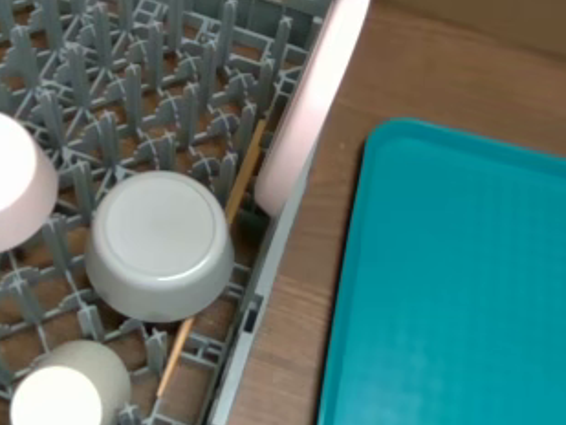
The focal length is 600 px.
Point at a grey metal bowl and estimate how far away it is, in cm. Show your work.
Location: (162, 248)
Endpoints: (87, 247), (231, 247)
Apparent size = 231 − 87 = 144 px
Real size ≈ 10.5 cm
Distance from the camera = focal length × real size ÷ apparent size = 600 × 10.5 ÷ 144 = 43.8 cm
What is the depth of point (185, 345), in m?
0.494
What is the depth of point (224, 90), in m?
0.584
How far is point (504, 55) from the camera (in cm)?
66.9
